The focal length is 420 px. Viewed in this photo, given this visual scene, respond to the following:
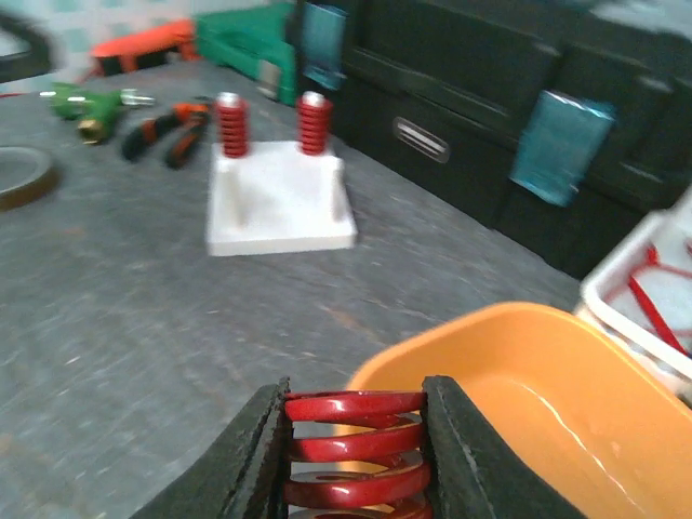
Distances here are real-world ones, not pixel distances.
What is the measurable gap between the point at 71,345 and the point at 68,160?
0.24 metres

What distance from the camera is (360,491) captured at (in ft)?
0.25

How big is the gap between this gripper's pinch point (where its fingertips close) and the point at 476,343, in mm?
161

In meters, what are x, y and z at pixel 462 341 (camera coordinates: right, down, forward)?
(0.065, 0.046, 0.230)

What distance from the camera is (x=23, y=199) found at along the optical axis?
0.37 metres

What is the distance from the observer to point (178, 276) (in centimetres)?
32.3

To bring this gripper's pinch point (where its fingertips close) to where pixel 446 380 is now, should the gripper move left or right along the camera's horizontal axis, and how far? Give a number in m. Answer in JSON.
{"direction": "right", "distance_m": 0.020}

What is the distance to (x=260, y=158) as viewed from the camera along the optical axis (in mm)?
423

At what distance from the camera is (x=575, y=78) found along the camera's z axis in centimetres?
27.6

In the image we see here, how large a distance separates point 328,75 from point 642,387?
1.218 feet

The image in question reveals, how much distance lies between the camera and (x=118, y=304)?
0.30 metres

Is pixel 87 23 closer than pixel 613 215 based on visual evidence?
No

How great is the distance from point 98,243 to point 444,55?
32.0 cm

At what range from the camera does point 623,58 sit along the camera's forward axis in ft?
0.83

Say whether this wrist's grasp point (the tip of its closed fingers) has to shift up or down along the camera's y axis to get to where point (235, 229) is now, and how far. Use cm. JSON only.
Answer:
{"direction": "up", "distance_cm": 5.6}

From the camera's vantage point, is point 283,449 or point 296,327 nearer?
point 283,449

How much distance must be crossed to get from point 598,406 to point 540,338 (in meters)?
0.05

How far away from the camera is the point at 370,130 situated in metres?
0.44

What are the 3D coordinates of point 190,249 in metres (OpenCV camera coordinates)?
(-0.125, -0.007, 0.345)

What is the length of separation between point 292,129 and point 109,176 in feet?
0.68

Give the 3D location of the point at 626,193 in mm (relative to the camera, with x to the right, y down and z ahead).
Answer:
(189, -43, 277)

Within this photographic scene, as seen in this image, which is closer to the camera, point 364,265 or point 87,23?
point 364,265

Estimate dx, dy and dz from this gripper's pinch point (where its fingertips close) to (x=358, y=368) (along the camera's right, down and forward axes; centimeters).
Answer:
(0.9, 4.0, 18.1)

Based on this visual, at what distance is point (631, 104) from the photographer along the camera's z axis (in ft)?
0.84

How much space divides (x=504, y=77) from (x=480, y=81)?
20mm

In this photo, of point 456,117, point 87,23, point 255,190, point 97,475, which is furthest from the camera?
point 87,23

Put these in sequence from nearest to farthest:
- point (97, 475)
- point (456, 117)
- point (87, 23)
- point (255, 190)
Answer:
point (97, 475), point (456, 117), point (255, 190), point (87, 23)
